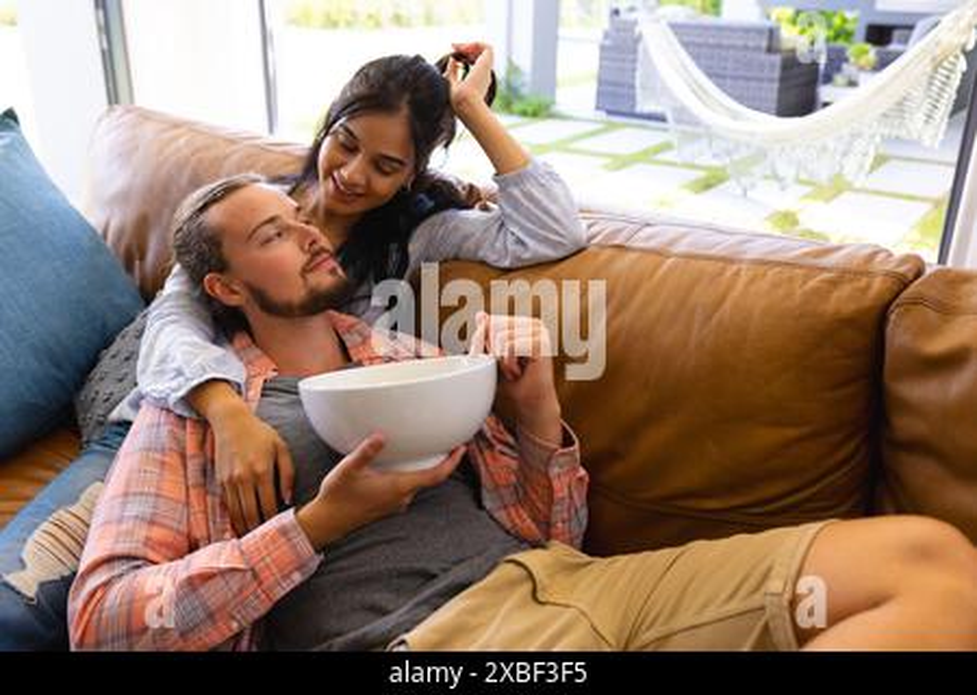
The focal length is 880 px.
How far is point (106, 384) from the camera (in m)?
1.37
